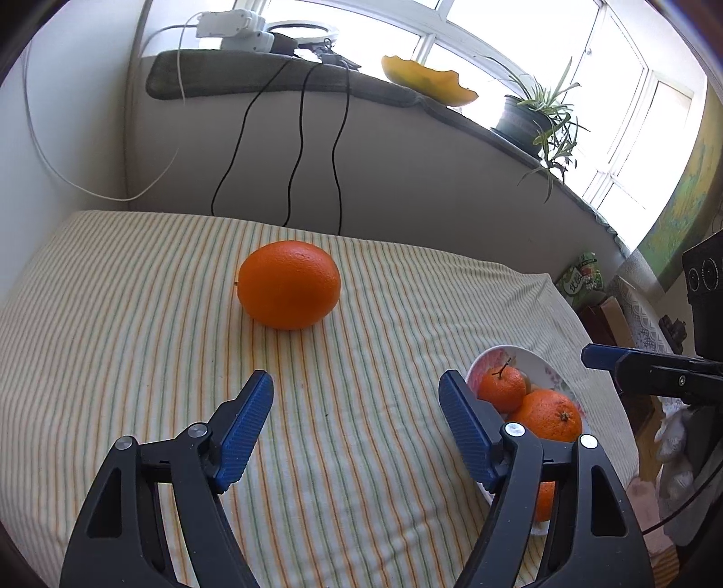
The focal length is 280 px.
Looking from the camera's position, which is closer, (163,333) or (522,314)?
(163,333)

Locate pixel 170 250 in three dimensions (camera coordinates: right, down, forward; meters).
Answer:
(-0.176, -0.048, 0.218)

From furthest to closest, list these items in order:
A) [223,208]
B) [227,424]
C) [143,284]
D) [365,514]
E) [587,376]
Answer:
1. [223,208]
2. [587,376]
3. [143,284]
4. [365,514]
5. [227,424]

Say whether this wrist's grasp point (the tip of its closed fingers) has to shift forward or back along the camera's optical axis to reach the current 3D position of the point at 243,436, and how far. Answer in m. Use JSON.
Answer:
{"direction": "back", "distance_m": 0.052}

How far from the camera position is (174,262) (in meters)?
0.211

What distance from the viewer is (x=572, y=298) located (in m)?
0.689

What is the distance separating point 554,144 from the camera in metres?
0.341

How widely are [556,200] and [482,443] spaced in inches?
27.31

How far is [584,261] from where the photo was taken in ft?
2.151

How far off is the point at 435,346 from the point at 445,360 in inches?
0.65

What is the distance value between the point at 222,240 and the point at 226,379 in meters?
0.147

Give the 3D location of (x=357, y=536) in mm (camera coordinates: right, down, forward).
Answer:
(1, 136, 118)

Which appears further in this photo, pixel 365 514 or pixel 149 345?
pixel 149 345

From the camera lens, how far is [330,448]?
0.155 m

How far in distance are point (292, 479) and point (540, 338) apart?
0.350 meters

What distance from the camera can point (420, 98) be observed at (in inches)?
13.11

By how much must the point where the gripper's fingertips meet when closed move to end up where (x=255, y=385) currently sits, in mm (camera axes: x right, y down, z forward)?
(-39, -2, -30)

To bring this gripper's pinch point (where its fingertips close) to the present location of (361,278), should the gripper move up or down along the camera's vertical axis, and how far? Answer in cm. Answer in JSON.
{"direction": "up", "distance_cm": 5.7}

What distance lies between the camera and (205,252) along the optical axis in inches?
9.14

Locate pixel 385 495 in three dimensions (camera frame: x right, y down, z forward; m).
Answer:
(0.018, 0.121, 0.141)

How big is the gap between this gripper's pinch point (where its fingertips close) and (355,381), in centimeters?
7.0

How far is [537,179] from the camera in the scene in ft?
1.536

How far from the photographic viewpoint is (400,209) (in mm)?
489

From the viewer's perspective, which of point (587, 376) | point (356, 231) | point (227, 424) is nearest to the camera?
point (227, 424)

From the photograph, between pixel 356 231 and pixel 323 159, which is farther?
pixel 356 231

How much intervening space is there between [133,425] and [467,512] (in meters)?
0.226

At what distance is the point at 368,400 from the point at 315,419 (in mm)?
42
